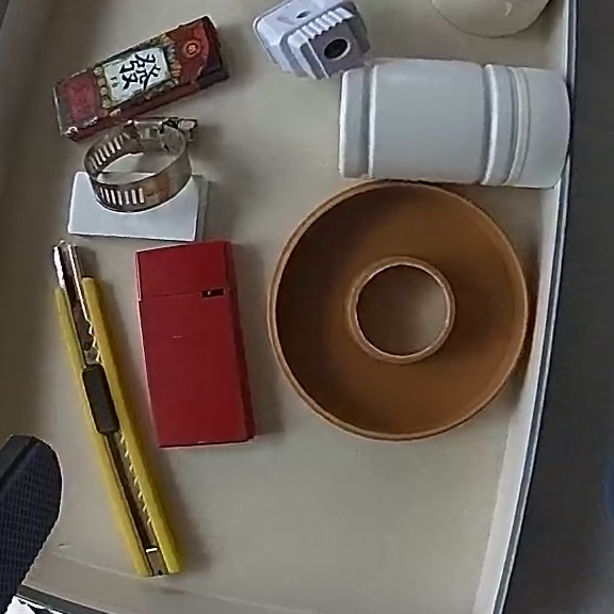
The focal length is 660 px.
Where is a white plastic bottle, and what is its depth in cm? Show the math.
Location: (411, 116)
Endpoints: (340, 115), (568, 128)
Size in the image = sqrt((568 - 340)**2 + (128 - 115)**2) = 228 px
True size ~ 6.8 cm
Distance = focal length * true size / size in the image = 660 * 6.8 / 228 = 19.7 cm
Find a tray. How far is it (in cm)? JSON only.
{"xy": [328, 550], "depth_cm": 21.3}
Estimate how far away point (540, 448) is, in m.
0.21
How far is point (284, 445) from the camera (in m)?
0.22
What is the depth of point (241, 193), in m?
0.23
